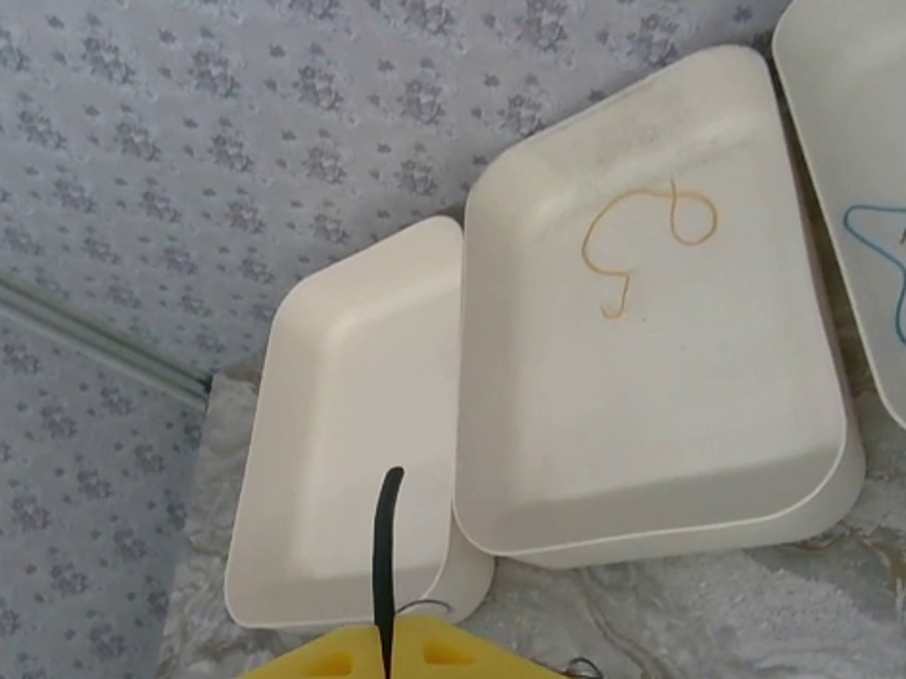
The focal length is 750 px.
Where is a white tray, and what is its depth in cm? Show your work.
Position in the image: (678, 424)
Opposite edges: (461, 366), (813, 279)
Span in pixels = sqrt((813 - 461)^2 + (366 - 279)^2) = 363 px
Real span: about 25.2 cm
Depth = focal length * real span / span in pixels = 750 * 25.2 / 363 = 52.1 cm
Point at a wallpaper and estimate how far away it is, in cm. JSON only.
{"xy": [164, 116], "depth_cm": 65.8}
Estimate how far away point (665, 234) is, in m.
0.596
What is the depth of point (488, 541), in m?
0.514
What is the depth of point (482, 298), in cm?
63.3
